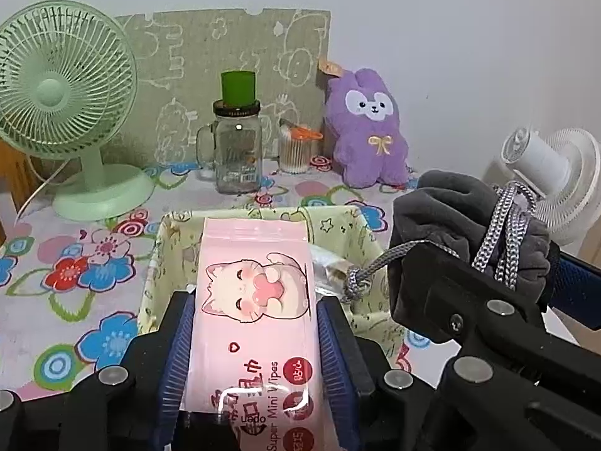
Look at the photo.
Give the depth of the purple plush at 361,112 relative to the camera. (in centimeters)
About 62.2 centimeters.
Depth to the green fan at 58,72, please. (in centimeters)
About 39.9 centimeters.
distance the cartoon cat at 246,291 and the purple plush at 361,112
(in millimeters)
About 563 millimeters.
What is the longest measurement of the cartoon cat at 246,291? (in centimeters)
About 3.2 centimeters.
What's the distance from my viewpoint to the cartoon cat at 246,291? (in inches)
About 4.8 inches.
